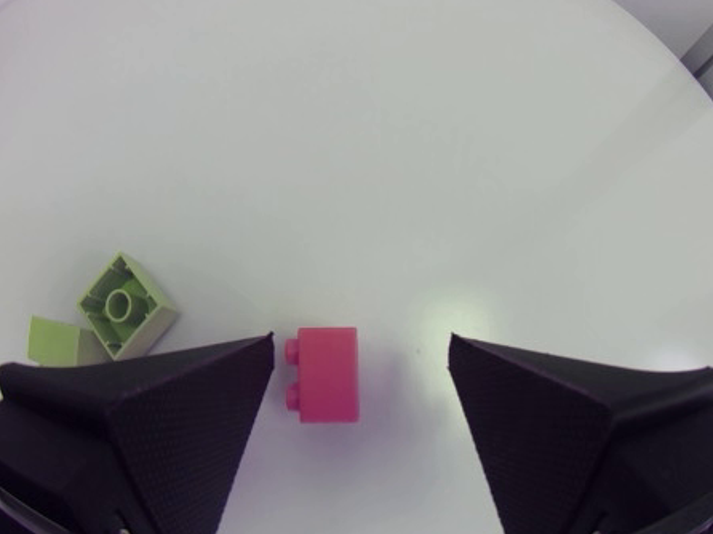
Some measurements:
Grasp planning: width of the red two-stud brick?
roughly 20 mm
